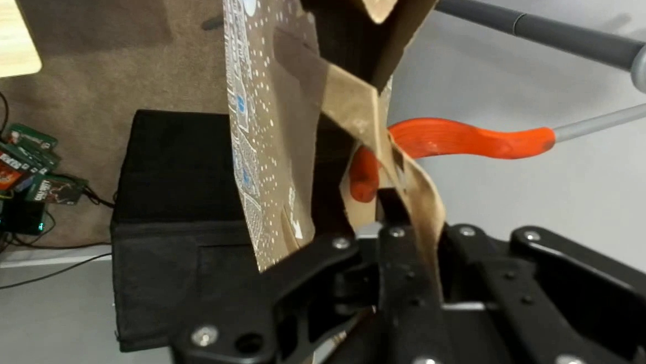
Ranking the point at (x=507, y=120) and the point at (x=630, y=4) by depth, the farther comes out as the point at (x=507, y=120).
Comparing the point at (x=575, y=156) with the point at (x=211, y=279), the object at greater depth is the point at (x=211, y=279).
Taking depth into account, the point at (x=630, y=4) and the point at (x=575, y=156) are 20.5 centimetres apart.
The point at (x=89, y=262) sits 168.2 centimetres from the camera.
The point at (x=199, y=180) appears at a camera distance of 124.6 centimetres.
